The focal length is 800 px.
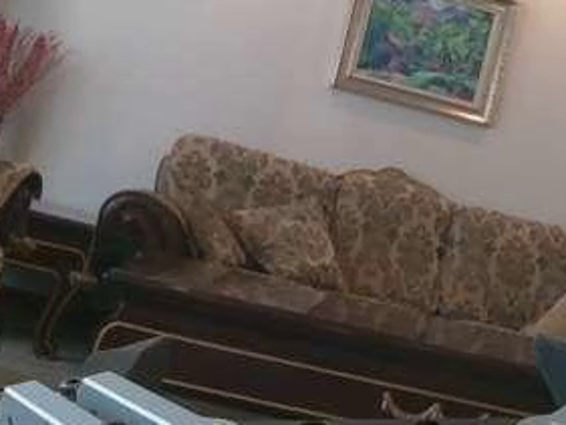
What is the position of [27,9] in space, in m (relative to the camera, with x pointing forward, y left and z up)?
(3.518, 1.136, 0.906)

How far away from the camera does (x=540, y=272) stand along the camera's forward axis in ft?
10.942

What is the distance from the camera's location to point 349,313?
180.1 centimetres

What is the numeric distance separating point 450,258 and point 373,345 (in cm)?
183.2

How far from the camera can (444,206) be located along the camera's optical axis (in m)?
3.426

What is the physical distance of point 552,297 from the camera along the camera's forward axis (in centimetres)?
332.2

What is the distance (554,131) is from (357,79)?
3.186 ft

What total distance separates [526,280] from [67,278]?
185.3 centimetres

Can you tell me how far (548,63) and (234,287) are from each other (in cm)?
246.4

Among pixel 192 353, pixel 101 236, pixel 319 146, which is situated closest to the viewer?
pixel 192 353

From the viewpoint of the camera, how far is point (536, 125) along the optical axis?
3680 mm

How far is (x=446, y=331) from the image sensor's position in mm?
1903

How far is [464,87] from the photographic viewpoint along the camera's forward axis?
3653 mm

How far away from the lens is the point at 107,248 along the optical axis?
8.915ft

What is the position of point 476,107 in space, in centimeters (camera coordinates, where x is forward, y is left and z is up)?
(365.4, -90.2, 48.9)

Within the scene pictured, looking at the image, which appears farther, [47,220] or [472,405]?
[47,220]

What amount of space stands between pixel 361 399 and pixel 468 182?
7.252 feet

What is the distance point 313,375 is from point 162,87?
2220 mm

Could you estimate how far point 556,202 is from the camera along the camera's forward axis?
3.684 m

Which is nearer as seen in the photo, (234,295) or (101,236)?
(234,295)

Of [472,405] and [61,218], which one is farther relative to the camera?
[61,218]

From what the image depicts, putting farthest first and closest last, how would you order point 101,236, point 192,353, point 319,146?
point 319,146, point 101,236, point 192,353

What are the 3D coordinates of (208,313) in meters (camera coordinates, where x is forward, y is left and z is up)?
(1.593, 0.147, -0.198)
